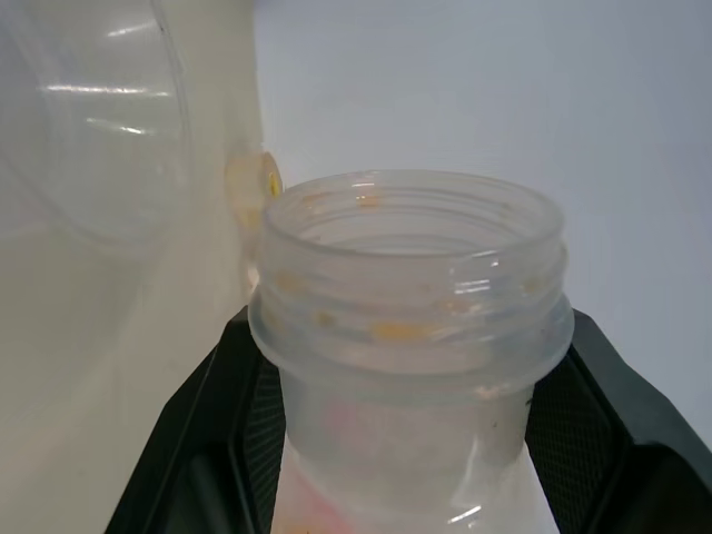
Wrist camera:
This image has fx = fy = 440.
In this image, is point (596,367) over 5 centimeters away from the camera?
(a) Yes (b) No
(a) Yes
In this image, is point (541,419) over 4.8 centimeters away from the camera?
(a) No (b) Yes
(b) Yes
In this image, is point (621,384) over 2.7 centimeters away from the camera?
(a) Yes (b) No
(a) Yes
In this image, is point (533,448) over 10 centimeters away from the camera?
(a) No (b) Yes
(a) No
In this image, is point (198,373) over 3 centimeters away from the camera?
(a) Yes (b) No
(a) Yes
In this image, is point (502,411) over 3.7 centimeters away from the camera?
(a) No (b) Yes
(b) Yes
